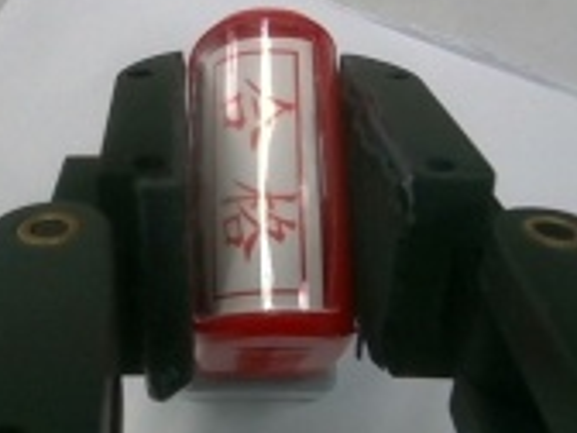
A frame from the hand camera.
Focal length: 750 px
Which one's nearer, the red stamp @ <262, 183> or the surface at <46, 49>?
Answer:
the red stamp @ <262, 183>
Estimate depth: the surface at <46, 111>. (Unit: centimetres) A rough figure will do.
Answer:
14 cm
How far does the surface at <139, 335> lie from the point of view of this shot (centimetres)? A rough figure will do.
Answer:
9 cm
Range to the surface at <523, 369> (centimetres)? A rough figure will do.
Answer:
7 cm
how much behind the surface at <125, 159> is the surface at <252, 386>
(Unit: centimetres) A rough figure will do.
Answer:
3 cm
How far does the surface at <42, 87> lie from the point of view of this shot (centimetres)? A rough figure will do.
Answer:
14 cm
